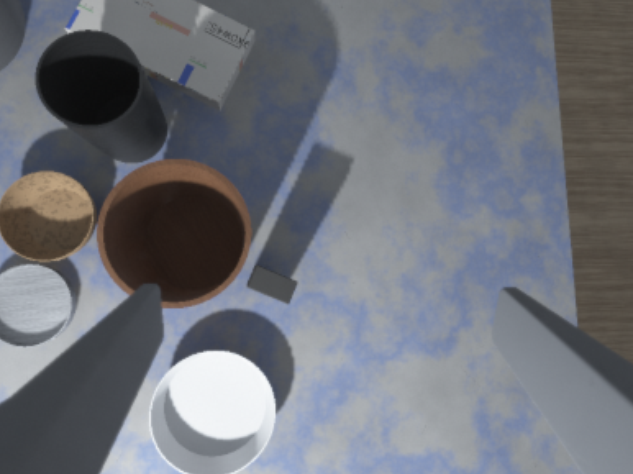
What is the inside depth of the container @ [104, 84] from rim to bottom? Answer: Approx. 10.7 centimeters
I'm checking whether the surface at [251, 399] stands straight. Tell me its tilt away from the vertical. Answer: Approx. 90°
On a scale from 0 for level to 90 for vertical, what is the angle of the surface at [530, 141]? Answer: Approx. 0°
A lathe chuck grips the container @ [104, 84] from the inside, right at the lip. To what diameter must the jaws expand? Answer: Approx. 6.8 centimeters
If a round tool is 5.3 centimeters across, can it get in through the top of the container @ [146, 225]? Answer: Yes
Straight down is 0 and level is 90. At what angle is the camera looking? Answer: Approx. 10°
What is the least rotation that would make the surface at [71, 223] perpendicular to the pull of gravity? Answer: Approx. 0°
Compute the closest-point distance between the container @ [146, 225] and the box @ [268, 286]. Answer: Approx. 0.9 centimeters
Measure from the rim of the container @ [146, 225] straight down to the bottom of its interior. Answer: Approx. 11.1 centimeters
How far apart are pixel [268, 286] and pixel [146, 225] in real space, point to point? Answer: Approx. 14.1 centimeters
